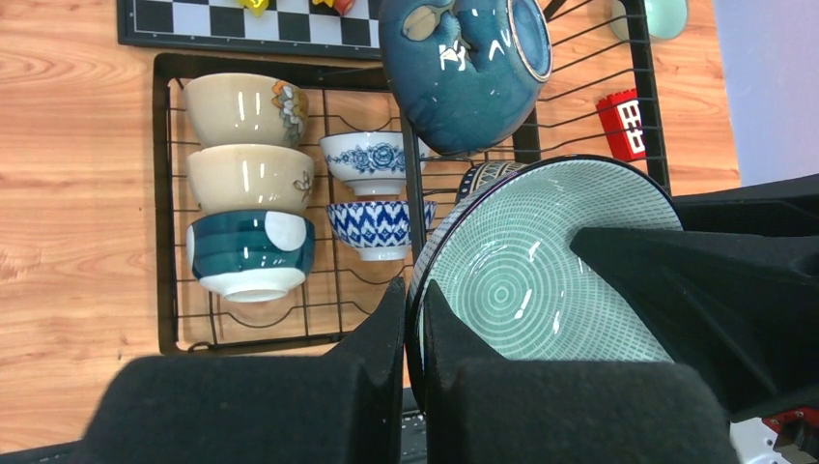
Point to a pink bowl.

No pink bowl in view, so I can't say.

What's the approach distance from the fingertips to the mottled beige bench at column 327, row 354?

No mottled beige bench in view, so I can't say.

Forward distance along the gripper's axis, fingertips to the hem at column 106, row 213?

I don't see the hem anywhere in the frame.

